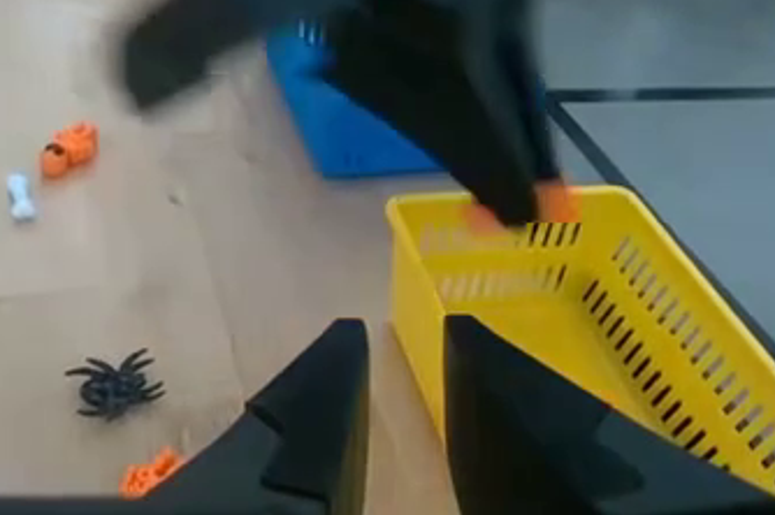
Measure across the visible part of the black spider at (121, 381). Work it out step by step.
Actual size ≈ 2.4 cm
Opposite edges: (79, 396), (145, 374)
Apparent size = √((145 − 79)² + (396 − 374)²) = 70 px
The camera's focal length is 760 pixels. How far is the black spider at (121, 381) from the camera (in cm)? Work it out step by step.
Depth = focal length × actual size ÷ apparent size = 760 × 2.4 ÷ 70 = 26.1 cm
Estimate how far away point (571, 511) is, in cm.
6.3
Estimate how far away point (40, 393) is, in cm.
26.6
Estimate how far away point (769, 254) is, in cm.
181.9
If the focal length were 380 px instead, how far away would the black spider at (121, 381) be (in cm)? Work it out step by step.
Depth = focal length × actual size ÷ apparent size = 380 × 2.4 ÷ 70 = 13.0 cm
